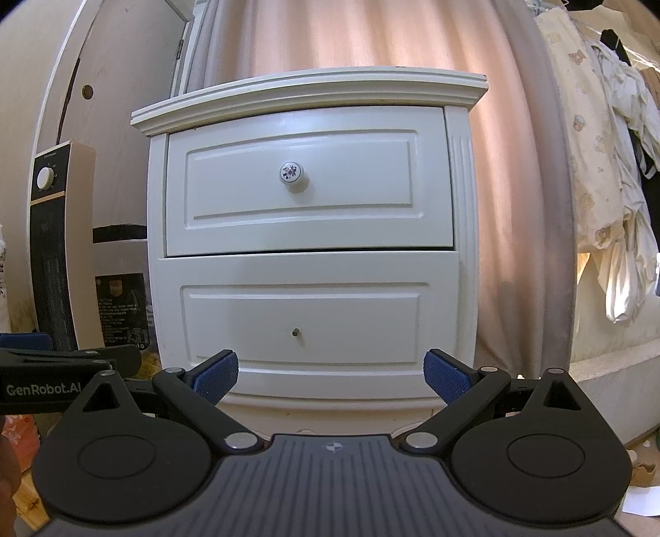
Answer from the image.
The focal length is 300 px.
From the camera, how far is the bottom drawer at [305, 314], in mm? 379
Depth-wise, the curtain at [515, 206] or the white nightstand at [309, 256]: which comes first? white nightstand
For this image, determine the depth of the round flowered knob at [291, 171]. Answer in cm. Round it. 35
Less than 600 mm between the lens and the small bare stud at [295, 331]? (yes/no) yes
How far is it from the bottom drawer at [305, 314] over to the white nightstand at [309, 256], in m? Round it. 0.07
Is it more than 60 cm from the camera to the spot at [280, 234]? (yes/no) no
